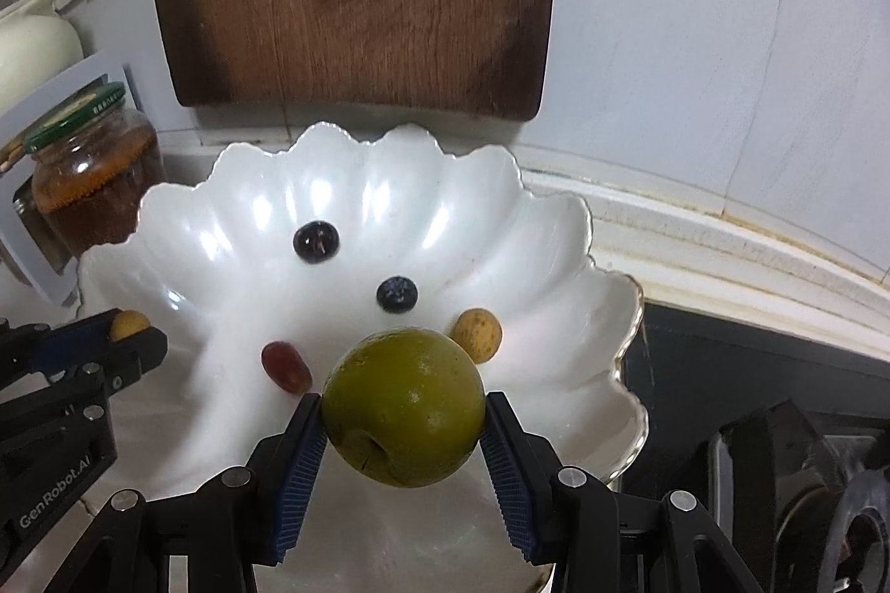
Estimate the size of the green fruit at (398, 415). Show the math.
Actual size: about 4.7 cm
Edges: (349, 465), (464, 350)
Size in pixels = sqrt((464 - 349)^2 + (465 - 350)^2) = 163 px
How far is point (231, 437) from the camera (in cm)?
17.6
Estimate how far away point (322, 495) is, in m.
0.16
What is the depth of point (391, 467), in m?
0.10
